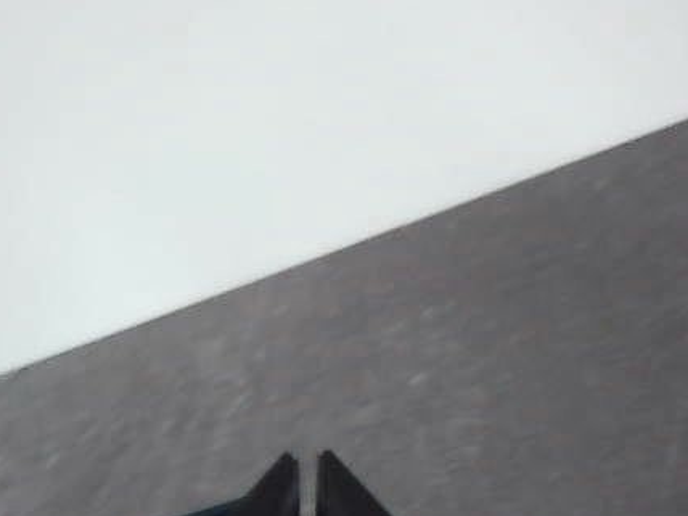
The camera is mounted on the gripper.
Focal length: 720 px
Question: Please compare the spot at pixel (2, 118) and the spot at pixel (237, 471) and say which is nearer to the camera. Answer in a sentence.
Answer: Looking at the spot at pixel (2, 118) and the spot at pixel (237, 471), what sits nearer the lens is the spot at pixel (237, 471).

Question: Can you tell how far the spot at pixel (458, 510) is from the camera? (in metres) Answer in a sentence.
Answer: In camera coordinates, the spot at pixel (458, 510) has a depth of 0.389 m.

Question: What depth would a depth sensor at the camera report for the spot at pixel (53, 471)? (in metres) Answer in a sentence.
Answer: Along the camera's viewing axis, the spot at pixel (53, 471) is 0.591 m out.

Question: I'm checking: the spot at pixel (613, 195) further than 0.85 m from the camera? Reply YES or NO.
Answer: NO.

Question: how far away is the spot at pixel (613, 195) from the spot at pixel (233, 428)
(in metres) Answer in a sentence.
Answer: The 3D distance between the spot at pixel (233, 428) and the spot at pixel (613, 195) comes to 0.377 m.

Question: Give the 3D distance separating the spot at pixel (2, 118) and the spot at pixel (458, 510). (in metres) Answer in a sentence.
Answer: The distance separating the spot at pixel (2, 118) and the spot at pixel (458, 510) is roughly 0.604 m.

